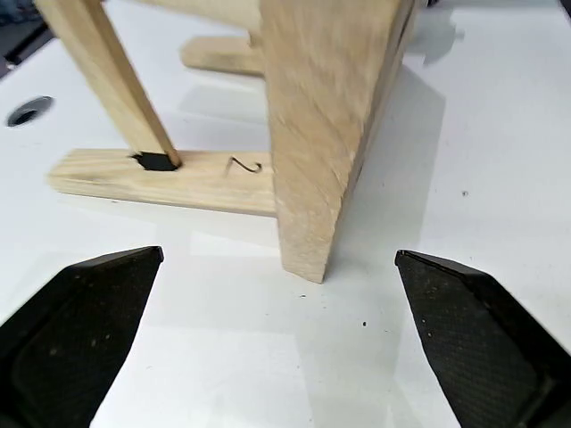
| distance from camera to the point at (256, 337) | 144 mm |
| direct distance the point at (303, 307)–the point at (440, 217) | 102 mm |
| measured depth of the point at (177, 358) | 144 mm |
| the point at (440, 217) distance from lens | 169 mm |
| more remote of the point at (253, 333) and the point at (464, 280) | The point at (253, 333) |
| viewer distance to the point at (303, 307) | 150 mm |
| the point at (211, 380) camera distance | 136 mm |
